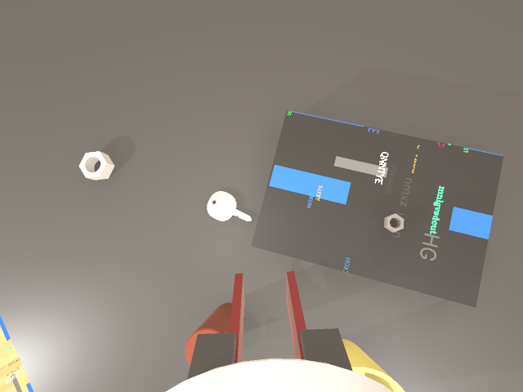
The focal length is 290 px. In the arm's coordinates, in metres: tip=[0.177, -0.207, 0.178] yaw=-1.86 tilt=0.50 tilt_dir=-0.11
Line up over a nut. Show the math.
Nut: at (399, 221)
Spot straight below the gripper: (275, 262)
Gap right in the image ≈ 0.103 m
Gap up in the image ≈ 0.033 m
Image right, in the arm's axes = (cos(yaw), sin(yaw)) = (cos(-1.86), sin(-1.86)) = (-0.285, -0.958)
Image up, in the arm's axes = (-sin(yaw), cos(yaw)) = (0.958, -0.285)
Move = gap right × image right + gap up × image up = 0.103 × (-0.285, -0.958) + 0.033 × (0.958, -0.285) = (0.002, -0.108) m
Goal = tip + move = (0.177, -0.207) + (0.002, -0.108) = (0.179, -0.315) m
Length of the move = √(0.002² + (-0.108)²) = 0.108 m
Lined up to begin with (within 0.02 m)? 0.108 ≥ 0.02, so no
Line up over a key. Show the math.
Key: at (225, 207)
Spot straight below the gripper: (275, 262)
Gap right in the image ≈ -0.047 m
Gap up in the image ≈ 0.055 m
Image right, in the arm's axes = (cos(yaw), sin(yaw)) = (cos(-1.86), sin(-1.86)) = (-0.285, -0.958)
Image up, in the arm's axes = (-sin(yaw), cos(yaw)) = (0.958, -0.285)
Move = gap right × image right + gap up × image up = -0.047 × (-0.285, -0.958) + 0.055 × (0.958, -0.285) = (0.066, 0.029) m
Goal = tip + move = (0.177, -0.207) + (0.066, 0.029) = (0.243, -0.178) m
Length of the move = √(0.066² + 0.029²) = 0.072 m
Lined up to begin with (within 0.02 m)? 0.072 ≥ 0.02, so no
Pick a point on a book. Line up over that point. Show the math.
Book: at (371, 184)
Spot straight below the gripper: (275, 262)
Gap right in the image ≈ 0.085 m
Gap up in the image ≈ 0.065 m
Image right, in the arm's axes = (cos(yaw), sin(yaw)) = (cos(-1.86), sin(-1.86)) = (-0.285, -0.958)
Image up, in the arm's axes = (-sin(yaw), cos(yaw)) = (0.958, -0.285)
Move = gap right × image right + gap up × image up = 0.085 × (-0.285, -0.958) + 0.065 × (0.958, -0.285) = (0.038, -0.100) m
Goal = tip + move = (0.177, -0.207) + (0.038, -0.100) = (0.215, -0.307) m
Length of the move = √(0.038² + (-0.100)²) = 0.107 m
Lined up to begin with (within 0.02 m)? 0.107 ≥ 0.02, so no
